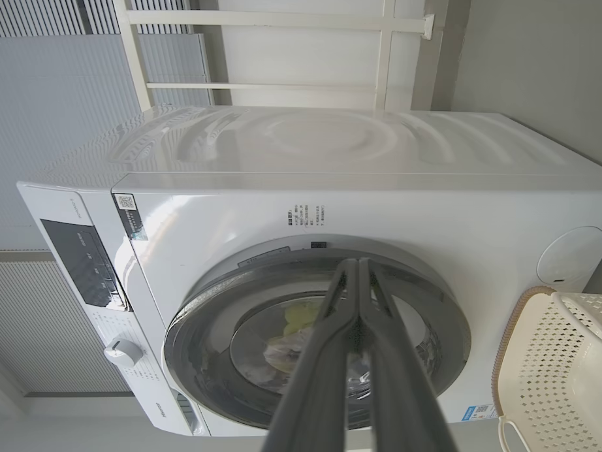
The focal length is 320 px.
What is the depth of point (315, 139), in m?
0.497
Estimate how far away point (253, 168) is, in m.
0.408
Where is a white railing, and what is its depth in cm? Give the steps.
Location: (390, 25)
Edges: (123, 46), (390, 46)
Span in the image = 390 - 123 = 267 px
True span: about 72.5 cm
Depth = focal length * true span / span in the image = 320 * 72.5 / 267 = 86.9 cm
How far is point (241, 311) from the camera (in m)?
0.440
